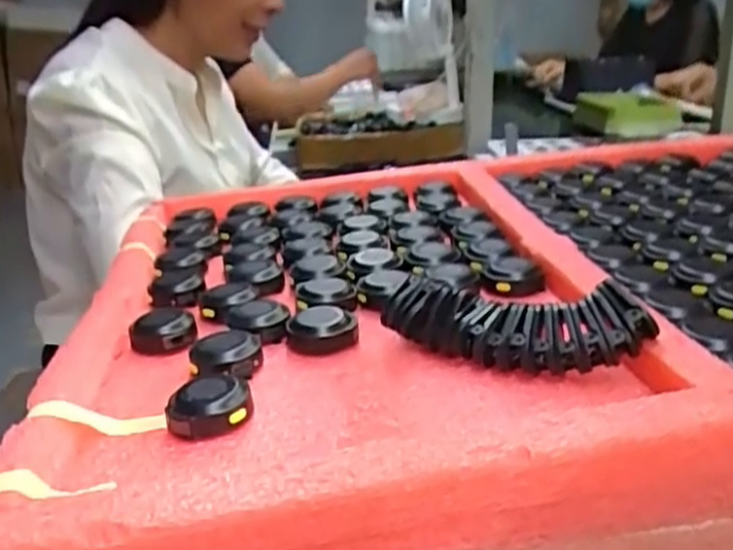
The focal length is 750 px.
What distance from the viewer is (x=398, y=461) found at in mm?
211

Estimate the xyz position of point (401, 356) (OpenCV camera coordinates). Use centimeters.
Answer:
(1.5, 3.4, 31.3)

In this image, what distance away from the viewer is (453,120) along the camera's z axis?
136.7 centimetres

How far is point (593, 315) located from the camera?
0.904 ft

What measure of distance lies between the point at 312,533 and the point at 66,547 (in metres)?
0.065

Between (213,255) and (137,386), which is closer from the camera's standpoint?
(137,386)

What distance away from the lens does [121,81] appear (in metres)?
0.795

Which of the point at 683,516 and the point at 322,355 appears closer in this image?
the point at 683,516

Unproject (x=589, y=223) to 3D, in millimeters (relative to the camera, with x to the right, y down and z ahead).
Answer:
(123, -29, 412)

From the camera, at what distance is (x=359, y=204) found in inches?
19.02

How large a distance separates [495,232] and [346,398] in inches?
6.73

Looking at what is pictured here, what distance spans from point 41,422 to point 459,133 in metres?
1.223

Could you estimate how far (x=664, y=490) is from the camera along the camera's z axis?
0.222 meters

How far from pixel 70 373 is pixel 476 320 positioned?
0.164m

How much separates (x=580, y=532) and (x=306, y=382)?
0.118m

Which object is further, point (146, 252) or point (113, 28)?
point (113, 28)

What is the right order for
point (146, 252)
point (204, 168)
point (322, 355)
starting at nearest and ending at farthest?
point (322, 355)
point (146, 252)
point (204, 168)

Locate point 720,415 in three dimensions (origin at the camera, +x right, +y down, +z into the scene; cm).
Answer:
(10.4, 4.1, 21.9)

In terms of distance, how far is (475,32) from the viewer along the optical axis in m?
1.052

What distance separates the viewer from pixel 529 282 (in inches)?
13.96

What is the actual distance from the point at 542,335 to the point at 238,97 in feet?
5.085

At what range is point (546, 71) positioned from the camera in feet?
7.022

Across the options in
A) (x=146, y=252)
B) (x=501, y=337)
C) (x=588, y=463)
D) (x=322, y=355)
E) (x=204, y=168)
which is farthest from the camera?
(x=204, y=168)
